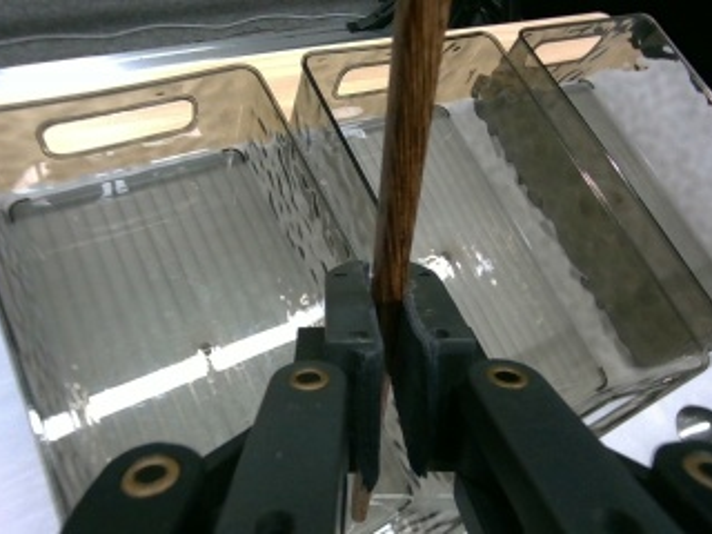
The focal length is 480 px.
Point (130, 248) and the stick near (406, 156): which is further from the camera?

point (130, 248)

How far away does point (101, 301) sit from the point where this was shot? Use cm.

26.8 cm

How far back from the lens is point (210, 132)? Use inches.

12.2 in

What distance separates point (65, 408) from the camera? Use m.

0.239 m

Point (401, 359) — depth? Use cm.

9.2 cm

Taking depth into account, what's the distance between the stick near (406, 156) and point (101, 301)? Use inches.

9.7 in

